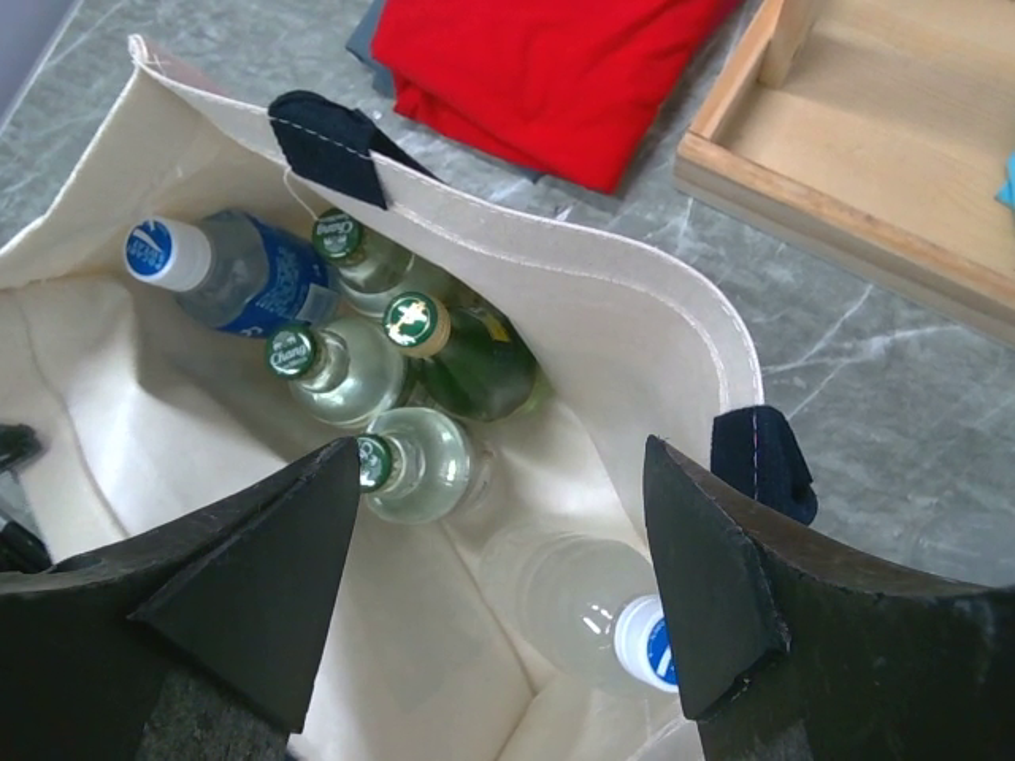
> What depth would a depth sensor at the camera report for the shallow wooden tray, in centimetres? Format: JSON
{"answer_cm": 42.4}
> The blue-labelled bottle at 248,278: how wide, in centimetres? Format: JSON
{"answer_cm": 5.9}
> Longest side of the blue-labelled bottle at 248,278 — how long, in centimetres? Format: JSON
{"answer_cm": 10.7}
